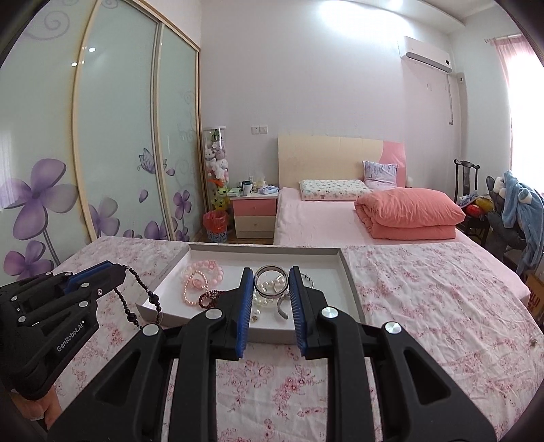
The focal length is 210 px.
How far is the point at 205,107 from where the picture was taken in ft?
6.674

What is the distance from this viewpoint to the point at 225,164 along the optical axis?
2.114m

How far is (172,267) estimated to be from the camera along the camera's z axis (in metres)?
0.362

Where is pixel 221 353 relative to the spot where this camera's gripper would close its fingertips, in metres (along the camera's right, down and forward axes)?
(-0.019, 0.012, -0.066)

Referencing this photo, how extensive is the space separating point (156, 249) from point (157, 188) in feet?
3.925

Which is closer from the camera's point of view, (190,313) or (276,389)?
(276,389)

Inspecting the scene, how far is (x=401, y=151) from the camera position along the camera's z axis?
1963mm

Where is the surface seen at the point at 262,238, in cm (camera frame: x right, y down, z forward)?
(-9.1, 17.5, 210.9)

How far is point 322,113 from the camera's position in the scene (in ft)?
6.512

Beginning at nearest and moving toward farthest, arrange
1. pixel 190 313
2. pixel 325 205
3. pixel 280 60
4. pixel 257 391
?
pixel 257 391, pixel 190 313, pixel 325 205, pixel 280 60

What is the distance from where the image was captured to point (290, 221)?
1419 mm

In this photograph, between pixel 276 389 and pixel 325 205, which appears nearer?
pixel 276 389

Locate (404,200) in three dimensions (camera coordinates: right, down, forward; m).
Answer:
(0.797, -0.124, 1.073)

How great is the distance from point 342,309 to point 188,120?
2.154m

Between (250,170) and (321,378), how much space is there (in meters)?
2.223

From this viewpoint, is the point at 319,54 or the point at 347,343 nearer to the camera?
the point at 347,343

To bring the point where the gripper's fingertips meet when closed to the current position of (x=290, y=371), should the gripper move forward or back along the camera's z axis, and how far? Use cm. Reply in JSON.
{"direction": "forward", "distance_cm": 6.4}

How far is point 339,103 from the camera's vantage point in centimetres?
192.7

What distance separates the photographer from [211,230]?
201.5cm

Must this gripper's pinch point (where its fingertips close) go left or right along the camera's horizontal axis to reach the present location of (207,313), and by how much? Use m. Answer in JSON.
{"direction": "left", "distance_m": 0.027}

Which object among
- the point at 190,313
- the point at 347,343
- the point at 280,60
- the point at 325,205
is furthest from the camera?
the point at 280,60

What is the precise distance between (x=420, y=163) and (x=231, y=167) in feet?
7.560

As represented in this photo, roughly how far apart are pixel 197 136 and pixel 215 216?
92.6cm

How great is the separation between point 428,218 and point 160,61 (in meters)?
2.223

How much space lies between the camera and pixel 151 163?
1.360 m

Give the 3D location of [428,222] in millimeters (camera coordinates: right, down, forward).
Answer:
(916, 12, 979)

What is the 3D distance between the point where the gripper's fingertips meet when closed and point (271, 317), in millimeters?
181
